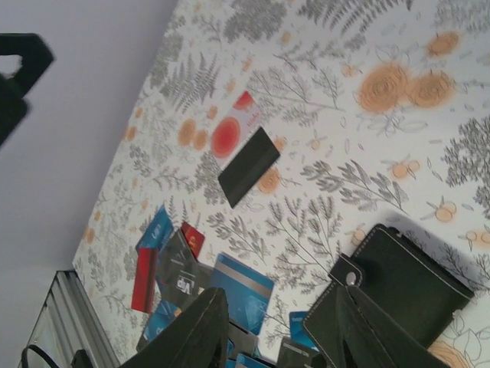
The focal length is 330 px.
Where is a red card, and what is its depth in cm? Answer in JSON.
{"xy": [145, 267], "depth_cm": 45.8}
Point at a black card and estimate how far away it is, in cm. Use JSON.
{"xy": [258, 155], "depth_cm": 36.5}
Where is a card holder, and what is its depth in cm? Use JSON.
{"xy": [412, 287], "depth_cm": 21.6}
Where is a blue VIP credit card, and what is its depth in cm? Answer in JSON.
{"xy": [247, 287], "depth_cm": 33.1}
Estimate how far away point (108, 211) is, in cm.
57.8
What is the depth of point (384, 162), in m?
0.269
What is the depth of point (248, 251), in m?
0.344
